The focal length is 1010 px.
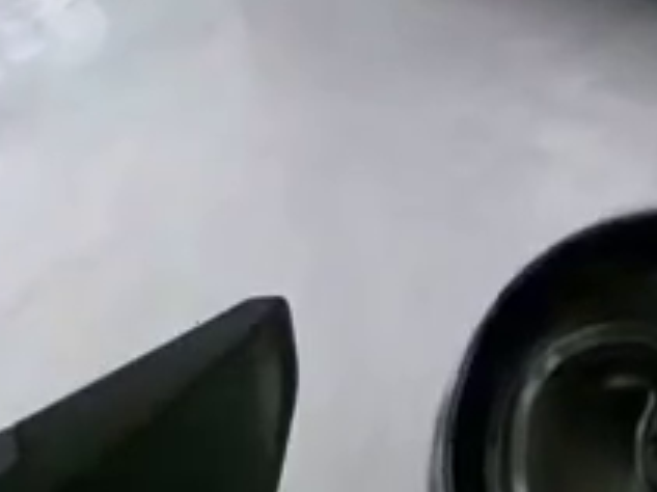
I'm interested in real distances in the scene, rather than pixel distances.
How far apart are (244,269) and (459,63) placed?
0.303 feet

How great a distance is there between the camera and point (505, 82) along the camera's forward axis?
30.8 centimetres

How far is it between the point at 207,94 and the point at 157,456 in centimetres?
24.2

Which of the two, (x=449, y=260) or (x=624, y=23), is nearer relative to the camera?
(x=449, y=260)

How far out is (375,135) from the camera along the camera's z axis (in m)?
0.303

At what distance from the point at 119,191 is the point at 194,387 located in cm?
22.1

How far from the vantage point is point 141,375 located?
90mm

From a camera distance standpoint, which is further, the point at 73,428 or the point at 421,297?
the point at 421,297

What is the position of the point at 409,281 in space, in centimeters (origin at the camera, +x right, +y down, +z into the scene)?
(2.3, 1.0, 28.0)

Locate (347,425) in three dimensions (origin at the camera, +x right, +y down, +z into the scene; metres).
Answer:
(0.006, 0.045, 0.262)

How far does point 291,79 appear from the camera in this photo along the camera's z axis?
316 mm

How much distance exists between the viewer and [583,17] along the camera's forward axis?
1.042ft

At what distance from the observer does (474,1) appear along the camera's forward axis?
12.78 inches

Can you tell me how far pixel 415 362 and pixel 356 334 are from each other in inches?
0.69

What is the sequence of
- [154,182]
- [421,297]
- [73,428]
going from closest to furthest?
[73,428], [421,297], [154,182]

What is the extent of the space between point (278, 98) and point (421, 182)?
0.052 m

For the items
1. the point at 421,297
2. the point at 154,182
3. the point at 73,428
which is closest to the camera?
the point at 73,428

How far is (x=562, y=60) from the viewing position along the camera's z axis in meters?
0.310

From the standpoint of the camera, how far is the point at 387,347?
27.1cm

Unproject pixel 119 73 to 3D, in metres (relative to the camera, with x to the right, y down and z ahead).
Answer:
(-0.060, -0.052, 0.321)

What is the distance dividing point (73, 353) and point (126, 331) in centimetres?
1.4

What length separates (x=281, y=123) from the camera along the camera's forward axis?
12.12 inches
